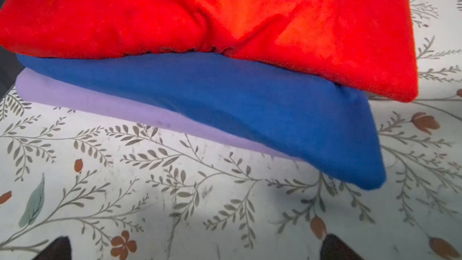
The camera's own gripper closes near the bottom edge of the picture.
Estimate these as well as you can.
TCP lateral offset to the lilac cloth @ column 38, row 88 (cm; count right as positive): -12.5
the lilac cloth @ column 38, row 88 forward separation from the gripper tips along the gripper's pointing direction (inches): 5.1
